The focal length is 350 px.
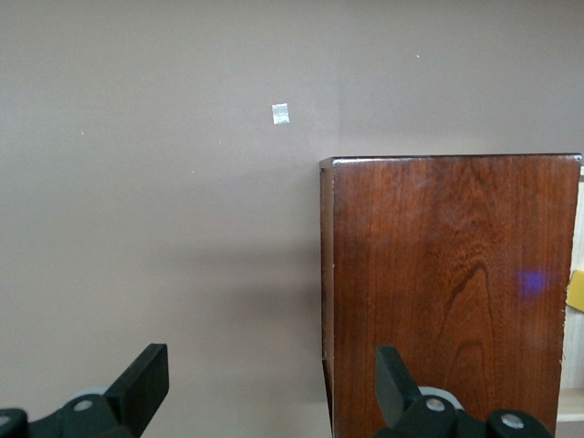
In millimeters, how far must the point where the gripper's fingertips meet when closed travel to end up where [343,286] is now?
218

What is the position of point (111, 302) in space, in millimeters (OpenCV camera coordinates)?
(-308, 134, 592)

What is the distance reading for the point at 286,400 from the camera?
0.62 metres

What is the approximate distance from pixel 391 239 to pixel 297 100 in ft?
0.96

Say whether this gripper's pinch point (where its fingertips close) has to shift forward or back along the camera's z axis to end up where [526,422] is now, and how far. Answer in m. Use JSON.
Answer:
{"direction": "back", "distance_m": 0.072}

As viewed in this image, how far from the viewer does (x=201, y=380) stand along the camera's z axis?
612 mm

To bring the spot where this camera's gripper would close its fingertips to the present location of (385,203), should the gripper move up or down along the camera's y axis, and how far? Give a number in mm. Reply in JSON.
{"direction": "up", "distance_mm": 83}

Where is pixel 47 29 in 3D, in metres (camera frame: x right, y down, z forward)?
(-0.374, -0.293, 0.531)

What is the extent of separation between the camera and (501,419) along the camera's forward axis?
9.7 centimetres

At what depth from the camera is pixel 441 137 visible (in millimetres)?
559

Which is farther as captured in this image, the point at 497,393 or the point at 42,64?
the point at 42,64

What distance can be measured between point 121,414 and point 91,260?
544 millimetres

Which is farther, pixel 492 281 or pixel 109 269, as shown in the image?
pixel 109 269

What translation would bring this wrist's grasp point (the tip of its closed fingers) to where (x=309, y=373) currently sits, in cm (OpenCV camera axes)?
(3.6, 19.9, 44.7)

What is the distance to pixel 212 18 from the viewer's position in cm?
53.1

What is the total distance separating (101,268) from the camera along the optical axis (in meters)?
0.58

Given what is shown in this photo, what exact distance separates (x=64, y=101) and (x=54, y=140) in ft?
0.21

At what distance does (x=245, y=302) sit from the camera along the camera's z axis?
1.947ft

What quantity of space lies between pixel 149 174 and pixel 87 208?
0.12 meters

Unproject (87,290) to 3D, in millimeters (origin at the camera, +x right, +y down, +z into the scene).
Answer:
(-348, 113, 589)

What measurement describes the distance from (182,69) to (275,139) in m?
0.18

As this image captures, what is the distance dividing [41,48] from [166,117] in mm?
211

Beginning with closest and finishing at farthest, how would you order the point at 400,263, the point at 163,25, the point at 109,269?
the point at 400,263 < the point at 163,25 < the point at 109,269

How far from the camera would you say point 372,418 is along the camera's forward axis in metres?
0.40

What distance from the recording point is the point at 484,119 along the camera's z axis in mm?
556

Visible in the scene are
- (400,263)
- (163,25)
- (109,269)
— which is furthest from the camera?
(109,269)

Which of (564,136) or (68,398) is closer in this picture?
(564,136)
